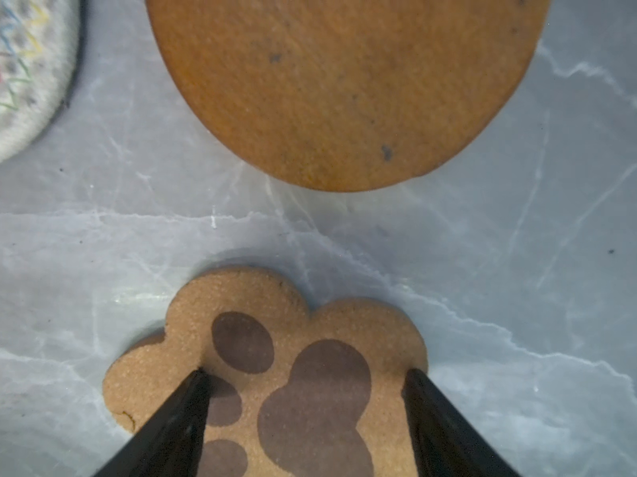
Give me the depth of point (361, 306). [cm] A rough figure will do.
10 cm
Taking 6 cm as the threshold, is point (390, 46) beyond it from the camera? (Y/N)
Y
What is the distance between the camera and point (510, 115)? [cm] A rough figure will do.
9 cm
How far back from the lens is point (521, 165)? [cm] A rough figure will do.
9 cm
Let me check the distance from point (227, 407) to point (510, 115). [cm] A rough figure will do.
14 cm
